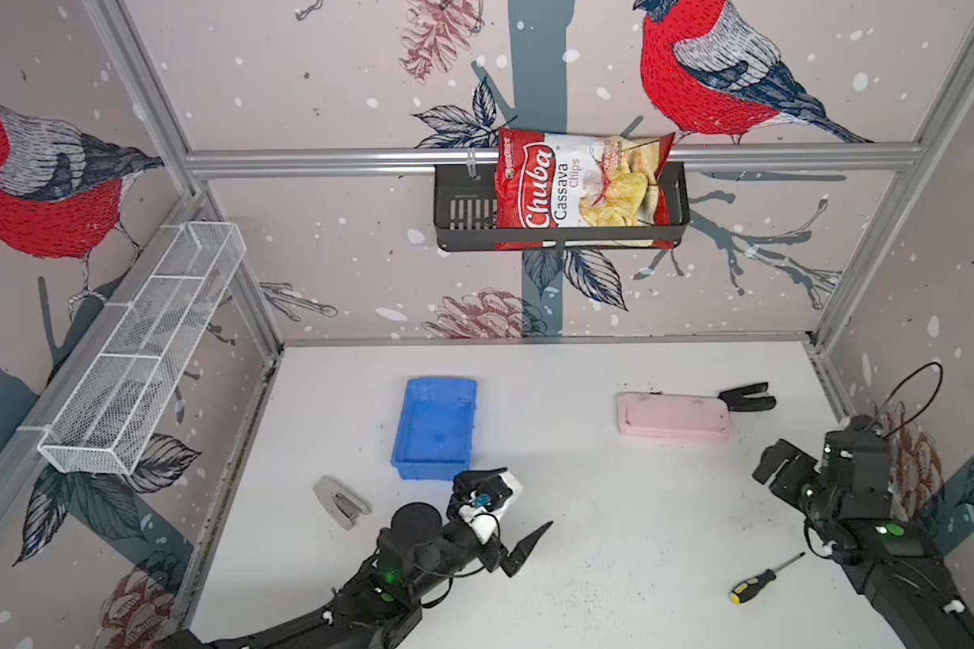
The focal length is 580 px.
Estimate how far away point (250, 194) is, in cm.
100.8
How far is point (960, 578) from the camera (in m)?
0.906
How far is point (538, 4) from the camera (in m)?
0.816
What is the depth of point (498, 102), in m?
0.912
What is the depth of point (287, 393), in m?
1.161
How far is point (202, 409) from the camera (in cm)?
103.0
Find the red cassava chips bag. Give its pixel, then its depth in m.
(548, 178), 0.885 m
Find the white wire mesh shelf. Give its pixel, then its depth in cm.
(147, 334), 81.4 cm
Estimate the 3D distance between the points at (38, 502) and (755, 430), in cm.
109.7
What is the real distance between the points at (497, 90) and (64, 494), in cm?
82.0
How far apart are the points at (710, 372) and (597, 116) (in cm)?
60.8
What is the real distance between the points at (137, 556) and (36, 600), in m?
0.174
